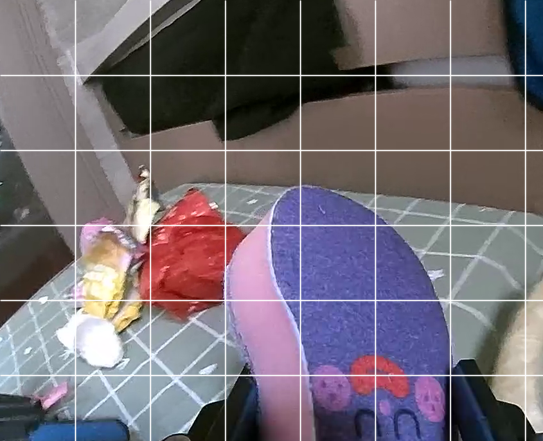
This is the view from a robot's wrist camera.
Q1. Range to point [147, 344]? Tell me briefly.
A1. Somewhere near 327 mm.

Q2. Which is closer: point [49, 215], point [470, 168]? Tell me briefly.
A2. Point [470, 168] is nearer the lens.

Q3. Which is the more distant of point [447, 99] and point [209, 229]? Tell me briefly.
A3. Point [209, 229], it's more distant.

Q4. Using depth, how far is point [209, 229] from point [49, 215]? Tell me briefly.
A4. It comes to 774 mm.

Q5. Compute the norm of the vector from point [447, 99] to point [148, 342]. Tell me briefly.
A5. About 330 mm.

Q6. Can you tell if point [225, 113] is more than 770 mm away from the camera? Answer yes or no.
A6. No.

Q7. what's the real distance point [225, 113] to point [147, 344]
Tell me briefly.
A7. Around 321 mm, point to point.

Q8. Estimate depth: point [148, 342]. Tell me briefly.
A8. Estimated at 330 mm.

